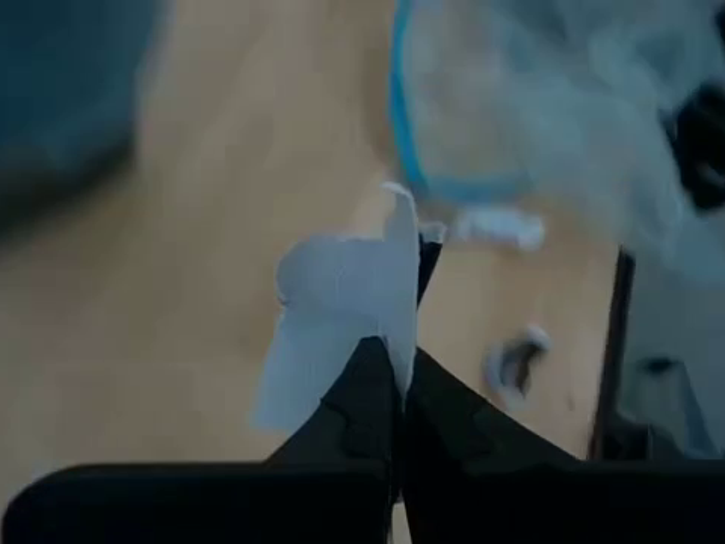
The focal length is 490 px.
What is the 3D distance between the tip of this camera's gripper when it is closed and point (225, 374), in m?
0.22

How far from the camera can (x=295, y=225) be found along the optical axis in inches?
14.10

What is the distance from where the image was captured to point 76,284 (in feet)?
0.95

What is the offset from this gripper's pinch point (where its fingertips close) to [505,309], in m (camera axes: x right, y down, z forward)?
(0.110, 0.010, 0.295)

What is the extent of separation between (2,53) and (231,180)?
204mm

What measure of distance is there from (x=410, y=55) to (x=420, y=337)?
24.0cm

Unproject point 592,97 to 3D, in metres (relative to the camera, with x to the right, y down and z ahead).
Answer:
(0.209, -0.159, 0.448)

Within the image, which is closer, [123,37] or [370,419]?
[370,419]

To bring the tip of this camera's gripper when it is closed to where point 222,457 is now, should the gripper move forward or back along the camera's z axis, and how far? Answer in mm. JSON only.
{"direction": "forward", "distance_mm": 180}

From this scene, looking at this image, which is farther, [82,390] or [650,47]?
[650,47]

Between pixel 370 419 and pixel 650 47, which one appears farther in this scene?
pixel 650 47

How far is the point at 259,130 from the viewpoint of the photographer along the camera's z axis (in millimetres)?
373

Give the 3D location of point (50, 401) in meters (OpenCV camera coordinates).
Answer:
(-0.176, 0.073, 0.267)

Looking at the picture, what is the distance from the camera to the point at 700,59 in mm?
471

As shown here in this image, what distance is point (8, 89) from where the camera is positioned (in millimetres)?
162

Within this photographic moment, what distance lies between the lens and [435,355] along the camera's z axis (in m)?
0.37

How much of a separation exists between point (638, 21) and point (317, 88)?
1.034ft

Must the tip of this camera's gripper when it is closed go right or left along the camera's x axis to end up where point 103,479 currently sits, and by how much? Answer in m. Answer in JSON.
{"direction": "left", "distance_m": 0.025}

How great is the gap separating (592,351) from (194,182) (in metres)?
0.35

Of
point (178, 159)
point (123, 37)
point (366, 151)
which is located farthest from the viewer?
point (366, 151)

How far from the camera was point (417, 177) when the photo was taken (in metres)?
0.40

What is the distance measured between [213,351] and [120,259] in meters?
0.08

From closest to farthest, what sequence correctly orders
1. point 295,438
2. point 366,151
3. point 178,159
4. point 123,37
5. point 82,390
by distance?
point 295,438, point 123,37, point 82,390, point 178,159, point 366,151

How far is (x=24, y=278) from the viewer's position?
11.09 inches

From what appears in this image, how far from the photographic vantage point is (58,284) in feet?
0.94

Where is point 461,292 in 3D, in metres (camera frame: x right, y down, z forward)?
(0.078, 0.016, 0.393)

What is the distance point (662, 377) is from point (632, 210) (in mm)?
148
